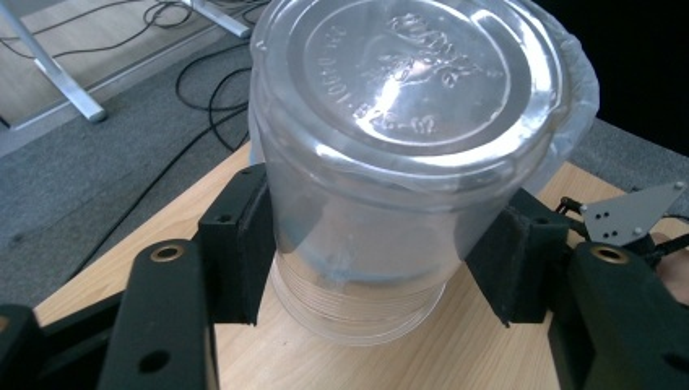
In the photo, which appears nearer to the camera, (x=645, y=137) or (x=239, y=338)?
(x=239, y=338)

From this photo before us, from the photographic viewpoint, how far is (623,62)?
111.8cm

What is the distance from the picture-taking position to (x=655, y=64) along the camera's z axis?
1077 millimetres

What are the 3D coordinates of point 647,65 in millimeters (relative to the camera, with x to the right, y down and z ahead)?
(945, -404, 1092)

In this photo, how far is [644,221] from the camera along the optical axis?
0.334 meters

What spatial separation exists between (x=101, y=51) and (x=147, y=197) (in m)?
0.949

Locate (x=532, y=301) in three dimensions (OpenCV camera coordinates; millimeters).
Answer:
(44, 25, 82)

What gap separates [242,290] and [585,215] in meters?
0.394

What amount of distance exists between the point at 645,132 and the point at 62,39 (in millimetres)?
2558

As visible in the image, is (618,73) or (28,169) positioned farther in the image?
(28,169)

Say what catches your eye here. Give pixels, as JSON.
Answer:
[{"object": "clear plastic cup", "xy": [390, 163]}]

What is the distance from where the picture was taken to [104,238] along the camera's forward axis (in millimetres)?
1153

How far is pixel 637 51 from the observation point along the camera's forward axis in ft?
3.526

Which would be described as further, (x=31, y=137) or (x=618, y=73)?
(x=31, y=137)

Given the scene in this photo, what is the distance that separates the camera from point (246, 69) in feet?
5.352

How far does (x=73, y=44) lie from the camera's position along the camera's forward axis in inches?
66.94

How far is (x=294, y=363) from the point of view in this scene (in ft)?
1.256

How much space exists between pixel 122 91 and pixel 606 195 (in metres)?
1.758
